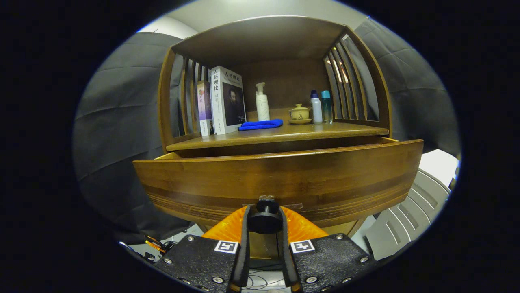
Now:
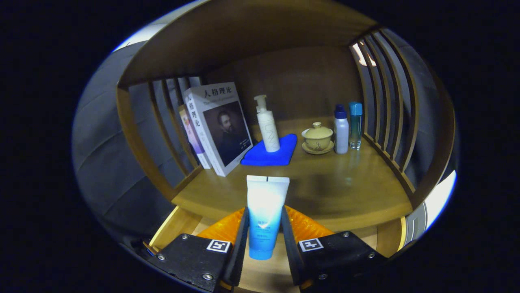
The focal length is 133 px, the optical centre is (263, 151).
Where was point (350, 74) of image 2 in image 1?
[323, 78]
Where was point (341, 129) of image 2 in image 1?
[316, 104]
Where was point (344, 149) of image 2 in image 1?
[319, 119]
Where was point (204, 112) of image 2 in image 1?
[223, 82]
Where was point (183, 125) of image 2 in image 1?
[197, 95]
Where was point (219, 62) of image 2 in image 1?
[232, 63]
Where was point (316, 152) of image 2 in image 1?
[298, 121]
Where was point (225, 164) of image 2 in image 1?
[227, 125]
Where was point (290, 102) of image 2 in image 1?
[279, 95]
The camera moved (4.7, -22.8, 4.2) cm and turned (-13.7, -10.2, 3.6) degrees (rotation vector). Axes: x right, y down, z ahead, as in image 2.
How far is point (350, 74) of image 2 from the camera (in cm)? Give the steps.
In image 1: (323, 78)
Lens distortion: too large to triangulate
Depth: about 28.0 cm
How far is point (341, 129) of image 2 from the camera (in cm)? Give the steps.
In image 1: (316, 104)
Lens distortion: too large to triangulate
Depth: about 27.5 cm
